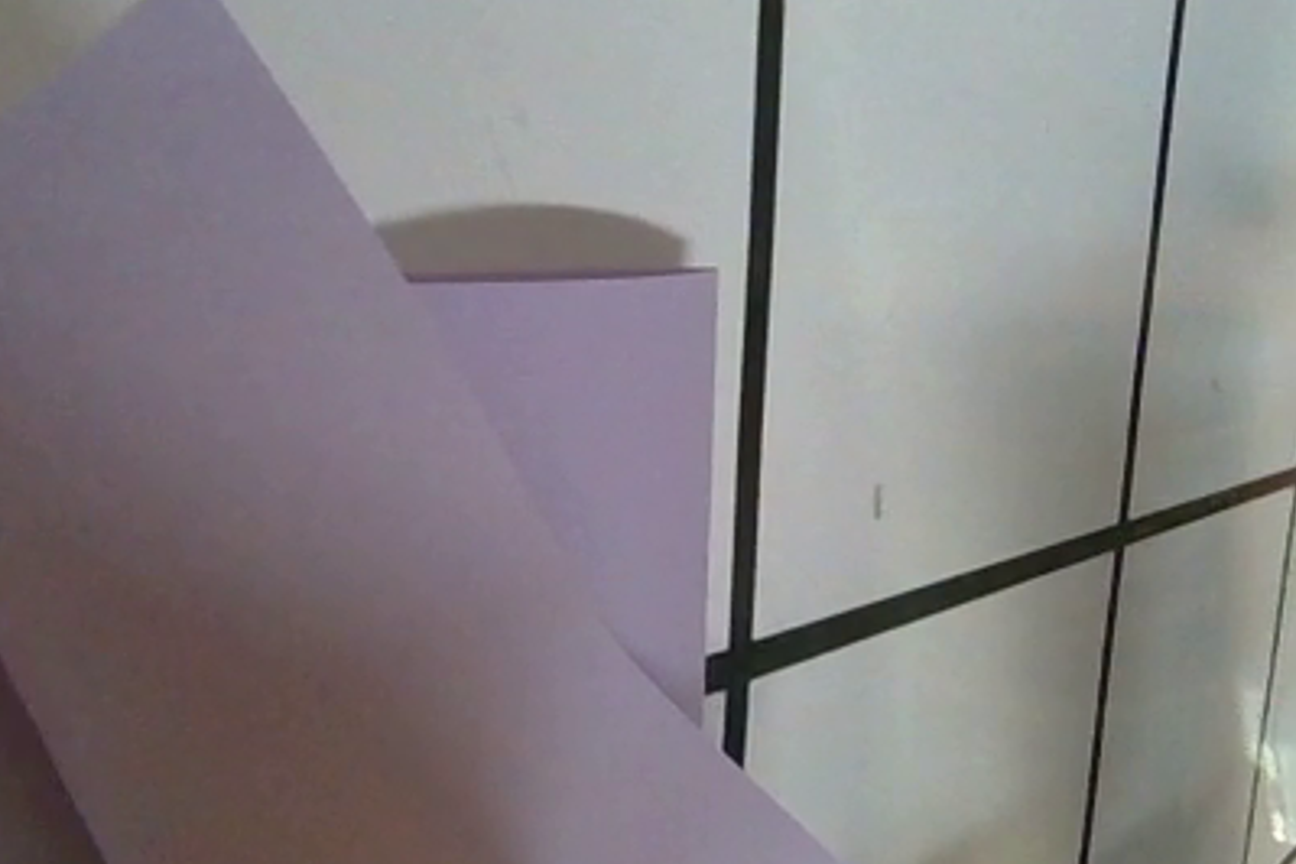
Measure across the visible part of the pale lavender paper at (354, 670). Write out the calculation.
Real span ≈ 3.5 cm
Edge pixels: (106, 857), (543, 530)
Apparent span = √((543 − 106)² + (857 − 530)²) = 546 px
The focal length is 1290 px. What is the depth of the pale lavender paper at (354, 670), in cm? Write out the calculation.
Depth = focal length × real span ÷ apparent span = 1290 × 3.5 ÷ 546 = 8.3 cm
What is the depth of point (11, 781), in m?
0.073
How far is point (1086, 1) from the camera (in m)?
0.158
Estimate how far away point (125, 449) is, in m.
0.069
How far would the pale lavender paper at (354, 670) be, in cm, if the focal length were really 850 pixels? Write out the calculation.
Depth = focal length × real span ÷ apparent span = 850 × 3.5 ÷ 546 = 5.4 cm
